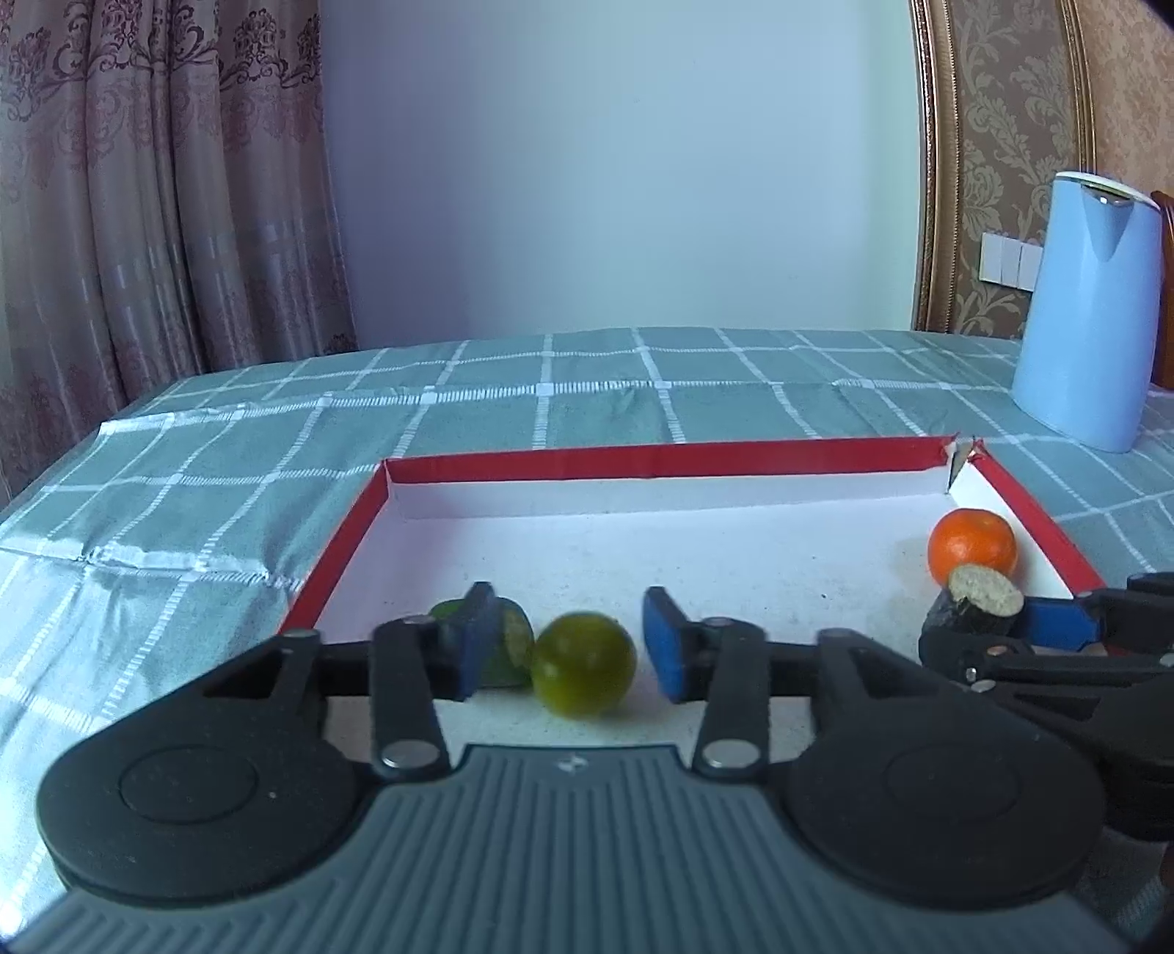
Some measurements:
Were the green round fruit @ <582, 665> and the orange mandarin @ <971, 546> swapped, would the camera then see the green round fruit @ <582, 665> to the right or left of the orange mandarin @ <971, 546>? Format: JSON
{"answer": "right"}

If this picture were projected onto a screen, which side would the orange mandarin @ <971, 546> be on for the audience in front: right or left? Format: JSON
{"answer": "right"}

